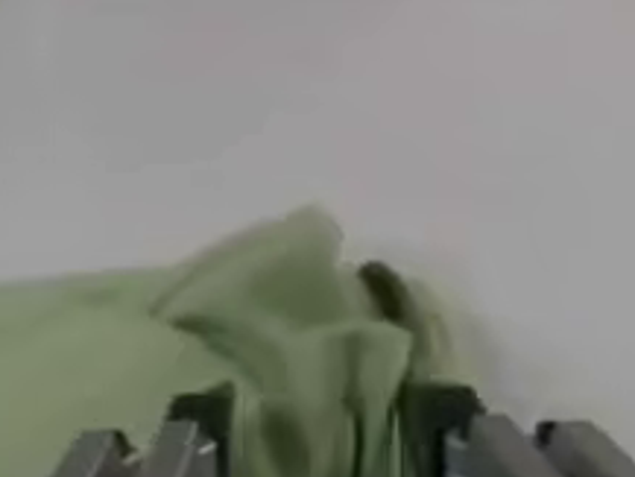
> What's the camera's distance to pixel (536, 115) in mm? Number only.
436
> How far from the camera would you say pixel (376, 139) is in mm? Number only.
418
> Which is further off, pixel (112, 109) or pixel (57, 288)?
pixel (112, 109)
